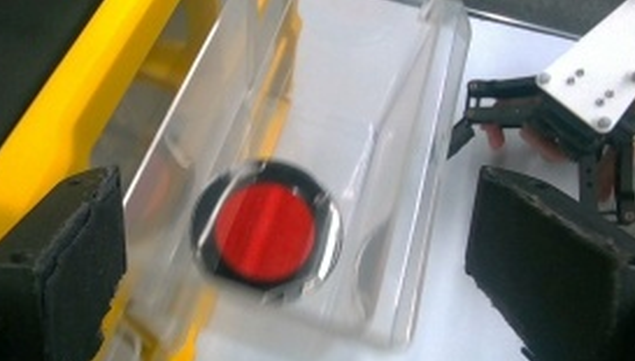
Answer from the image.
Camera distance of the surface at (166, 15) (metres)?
0.145 metres
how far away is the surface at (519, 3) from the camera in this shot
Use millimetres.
1394 millimetres
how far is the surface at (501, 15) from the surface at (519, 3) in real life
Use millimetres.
72 millimetres
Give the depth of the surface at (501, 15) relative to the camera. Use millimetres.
1369 millimetres
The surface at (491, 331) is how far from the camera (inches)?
16.9 inches
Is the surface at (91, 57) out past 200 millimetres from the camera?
No
